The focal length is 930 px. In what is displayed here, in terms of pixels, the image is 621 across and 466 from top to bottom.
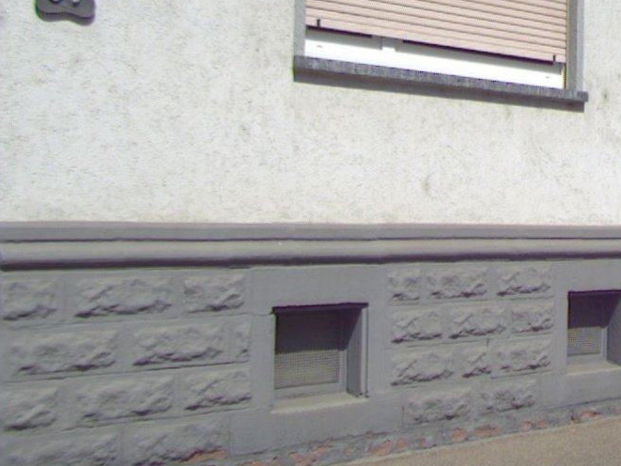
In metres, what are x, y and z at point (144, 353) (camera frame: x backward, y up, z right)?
(-4.74, -0.55, -0.76)

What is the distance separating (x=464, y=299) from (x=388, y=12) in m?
1.70

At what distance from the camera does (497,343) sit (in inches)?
224

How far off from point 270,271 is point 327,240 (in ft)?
1.22

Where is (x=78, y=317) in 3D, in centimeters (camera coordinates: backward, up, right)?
(-463, -37, -102)

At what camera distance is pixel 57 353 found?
4.60m

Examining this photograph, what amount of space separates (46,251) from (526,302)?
2.79 meters

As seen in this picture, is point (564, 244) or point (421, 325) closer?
point (421, 325)

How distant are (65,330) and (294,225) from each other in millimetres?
1230

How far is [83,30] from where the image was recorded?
15.4 feet

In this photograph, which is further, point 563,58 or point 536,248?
point 563,58

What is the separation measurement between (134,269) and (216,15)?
1308 millimetres

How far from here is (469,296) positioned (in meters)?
5.58

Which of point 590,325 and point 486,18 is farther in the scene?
point 590,325

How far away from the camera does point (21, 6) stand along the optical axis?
4.58 m

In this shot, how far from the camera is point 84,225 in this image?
4665 millimetres

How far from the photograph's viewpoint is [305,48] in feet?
16.9

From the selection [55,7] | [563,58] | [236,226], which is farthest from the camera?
[563,58]

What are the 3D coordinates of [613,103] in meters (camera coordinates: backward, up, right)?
(-6.21, 0.87, 2.09)

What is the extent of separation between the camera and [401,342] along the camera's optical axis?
17.7ft

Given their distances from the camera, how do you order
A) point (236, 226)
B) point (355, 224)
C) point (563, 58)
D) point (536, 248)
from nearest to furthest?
point (236, 226) < point (355, 224) < point (536, 248) < point (563, 58)

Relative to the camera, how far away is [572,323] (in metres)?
6.16

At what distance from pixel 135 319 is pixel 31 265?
0.52 metres
